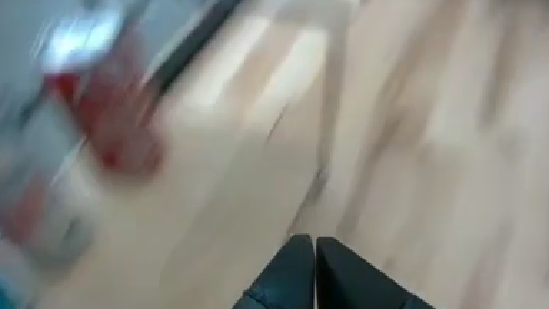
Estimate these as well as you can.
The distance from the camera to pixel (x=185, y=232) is thirteen inches.
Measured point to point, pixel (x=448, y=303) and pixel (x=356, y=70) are eleven inches apart.
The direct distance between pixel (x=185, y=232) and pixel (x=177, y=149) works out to three inches.
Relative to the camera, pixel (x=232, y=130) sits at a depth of sixteen inches.
